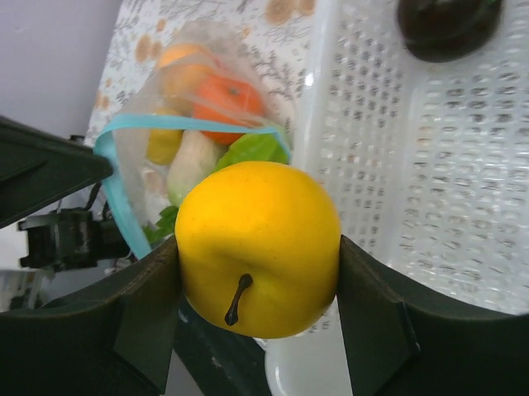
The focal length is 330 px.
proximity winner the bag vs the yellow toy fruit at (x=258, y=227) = the yellow toy fruit
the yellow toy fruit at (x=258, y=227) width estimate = 0.061 m
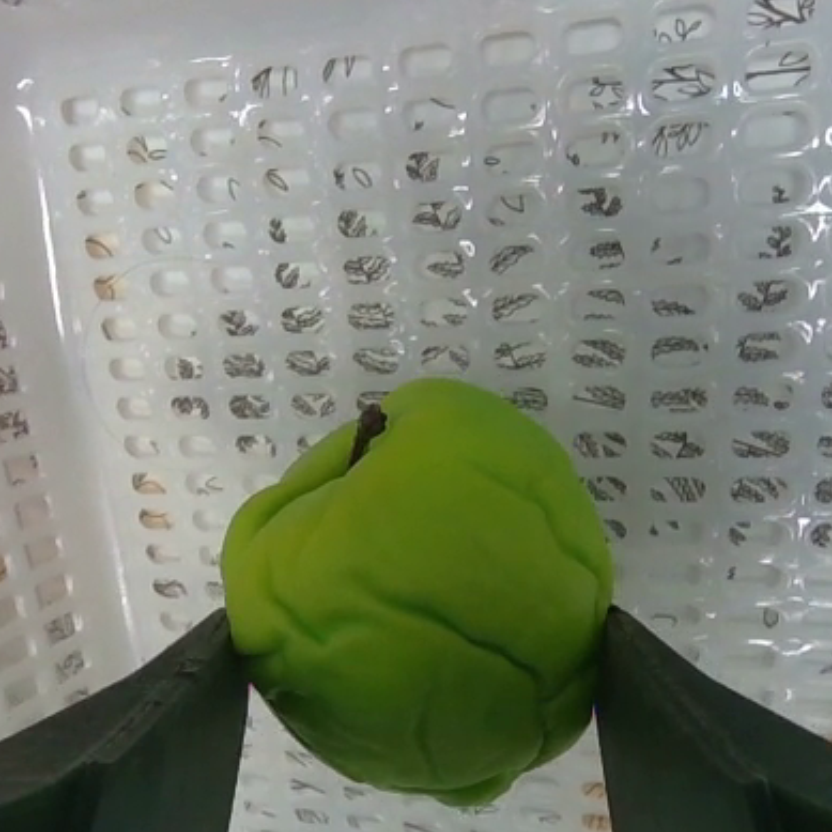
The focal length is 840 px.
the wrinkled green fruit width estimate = 0.059 m
